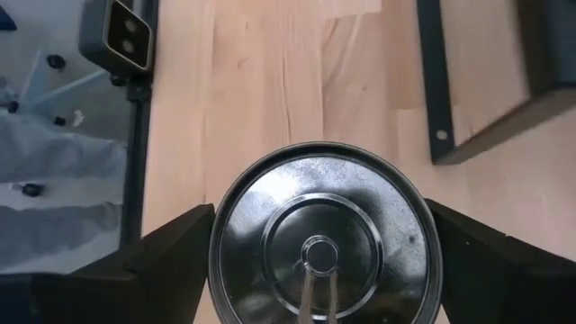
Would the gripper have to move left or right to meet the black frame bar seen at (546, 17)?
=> right
